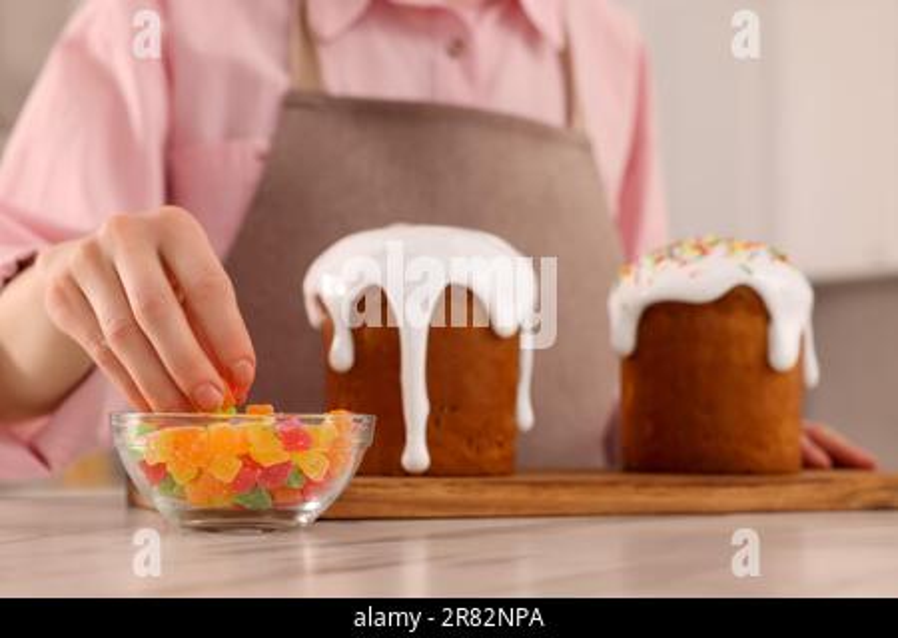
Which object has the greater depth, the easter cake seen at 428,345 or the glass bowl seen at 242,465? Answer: The easter cake
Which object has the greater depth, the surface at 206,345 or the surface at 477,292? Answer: The surface at 477,292
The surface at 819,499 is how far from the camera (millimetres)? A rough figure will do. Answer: 1122 millimeters
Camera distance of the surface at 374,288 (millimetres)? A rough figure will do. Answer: 1133 millimeters
